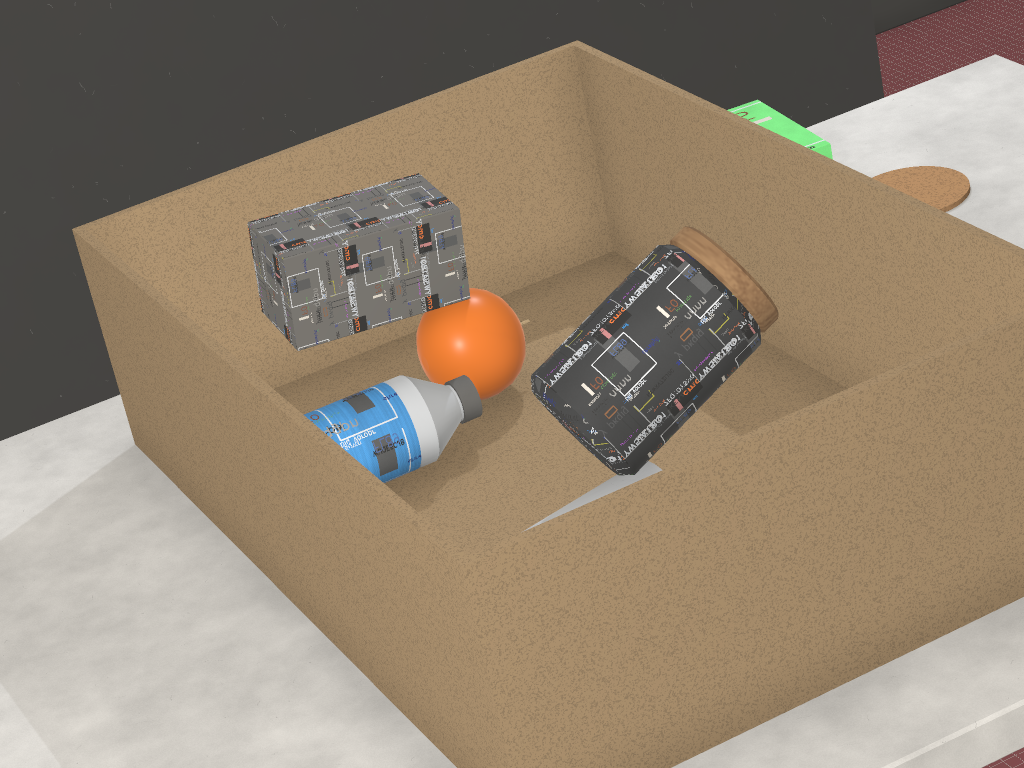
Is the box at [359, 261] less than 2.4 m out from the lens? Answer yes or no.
yes
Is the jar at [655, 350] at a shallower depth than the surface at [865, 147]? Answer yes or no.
yes
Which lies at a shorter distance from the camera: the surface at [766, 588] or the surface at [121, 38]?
the surface at [766, 588]
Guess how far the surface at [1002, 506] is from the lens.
1.52 m
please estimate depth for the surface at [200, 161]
2.21 m
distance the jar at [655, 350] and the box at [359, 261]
0.33 m
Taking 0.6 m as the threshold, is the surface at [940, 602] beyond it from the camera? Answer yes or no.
yes
